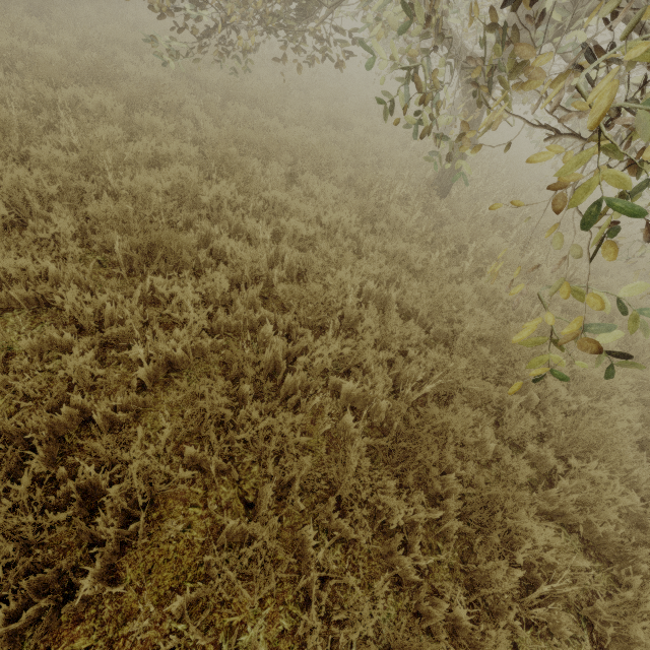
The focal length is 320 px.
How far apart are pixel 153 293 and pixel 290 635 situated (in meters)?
3.50

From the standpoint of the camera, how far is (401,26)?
319 centimetres

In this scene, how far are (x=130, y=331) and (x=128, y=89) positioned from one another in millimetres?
6757

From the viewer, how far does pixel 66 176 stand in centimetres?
413

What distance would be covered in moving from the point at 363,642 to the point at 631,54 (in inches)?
131

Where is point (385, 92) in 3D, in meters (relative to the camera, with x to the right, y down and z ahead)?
(0.57, -2.18, 3.06)

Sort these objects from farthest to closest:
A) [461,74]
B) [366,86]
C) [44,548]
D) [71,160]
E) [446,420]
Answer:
[366,86]
[461,74]
[71,160]
[446,420]
[44,548]

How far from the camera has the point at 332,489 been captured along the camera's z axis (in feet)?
9.58

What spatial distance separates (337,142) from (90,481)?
886 cm

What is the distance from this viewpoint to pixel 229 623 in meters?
2.16

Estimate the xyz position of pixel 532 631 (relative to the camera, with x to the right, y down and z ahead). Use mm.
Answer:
(1663, 2451, 2602)

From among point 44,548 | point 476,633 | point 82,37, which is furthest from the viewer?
point 82,37

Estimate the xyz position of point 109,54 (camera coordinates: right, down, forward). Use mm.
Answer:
(-5504, -6903, 8289)

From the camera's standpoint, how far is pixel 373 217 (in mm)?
6289

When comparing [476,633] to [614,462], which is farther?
[614,462]

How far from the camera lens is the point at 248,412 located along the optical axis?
2938mm

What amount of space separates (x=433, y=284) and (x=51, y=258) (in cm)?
453

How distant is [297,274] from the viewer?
466cm

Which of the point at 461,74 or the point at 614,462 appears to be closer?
the point at 614,462

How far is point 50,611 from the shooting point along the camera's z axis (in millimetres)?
1860

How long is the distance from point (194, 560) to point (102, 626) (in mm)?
572

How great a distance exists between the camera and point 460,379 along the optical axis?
3.76 meters

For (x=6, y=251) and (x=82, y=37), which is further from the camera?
(x=82, y=37)
